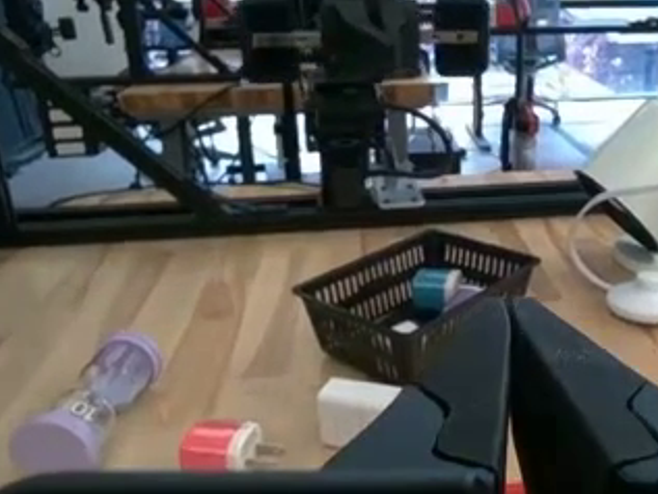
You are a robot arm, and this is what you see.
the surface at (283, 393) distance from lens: 46 centimeters
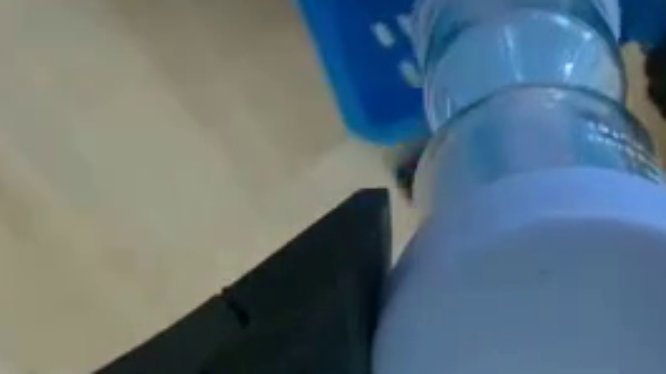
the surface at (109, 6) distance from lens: 22 centimeters
